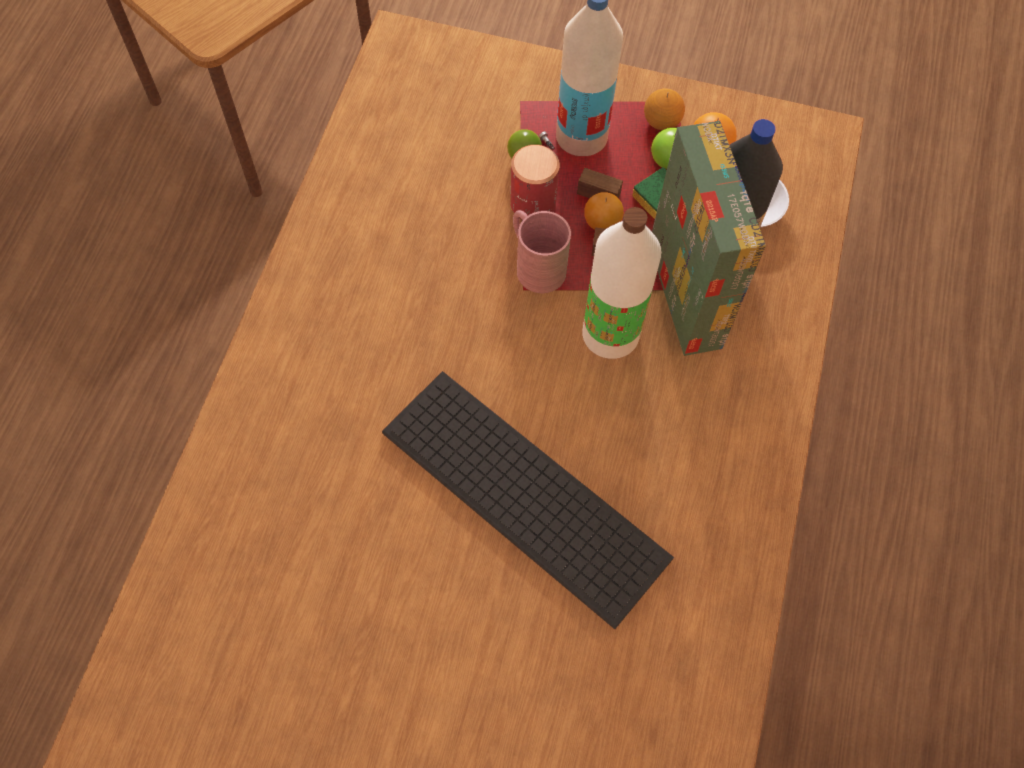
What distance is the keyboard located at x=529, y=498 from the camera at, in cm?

It's about 151 centimetres away.

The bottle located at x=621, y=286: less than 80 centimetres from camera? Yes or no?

No.

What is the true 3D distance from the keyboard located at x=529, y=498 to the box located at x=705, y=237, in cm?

It comes to 43 centimetres.

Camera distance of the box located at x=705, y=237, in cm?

Roughly 141 centimetres.

